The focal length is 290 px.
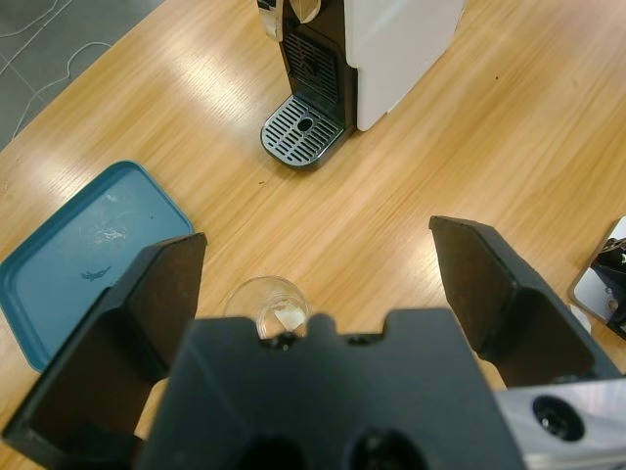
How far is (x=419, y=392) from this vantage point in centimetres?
4.5

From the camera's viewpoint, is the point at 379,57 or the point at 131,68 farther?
the point at 131,68

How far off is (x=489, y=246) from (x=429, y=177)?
0.27 m

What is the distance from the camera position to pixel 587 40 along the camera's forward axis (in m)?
0.36

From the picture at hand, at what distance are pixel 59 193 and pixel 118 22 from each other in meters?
1.87

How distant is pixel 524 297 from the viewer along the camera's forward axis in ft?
0.24

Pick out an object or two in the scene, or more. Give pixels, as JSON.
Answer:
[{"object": "clear glass", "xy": [269, 306]}]

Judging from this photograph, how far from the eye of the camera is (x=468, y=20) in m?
0.38

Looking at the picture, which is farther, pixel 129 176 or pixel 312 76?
pixel 129 176

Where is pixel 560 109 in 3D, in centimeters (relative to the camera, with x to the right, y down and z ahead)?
(28.4, -17.0, 33.6)

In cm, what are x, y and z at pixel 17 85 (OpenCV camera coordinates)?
(-170.0, -94.5, 154.4)

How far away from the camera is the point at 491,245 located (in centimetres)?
8.6

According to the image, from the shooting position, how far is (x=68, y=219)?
0.37 m

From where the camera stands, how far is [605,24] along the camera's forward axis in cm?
35.9

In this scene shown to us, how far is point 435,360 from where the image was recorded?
5.0 centimetres

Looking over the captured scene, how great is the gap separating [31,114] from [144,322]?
7.052 ft

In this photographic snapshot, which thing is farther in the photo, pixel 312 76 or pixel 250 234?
pixel 250 234

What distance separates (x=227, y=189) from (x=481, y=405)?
1.177 ft
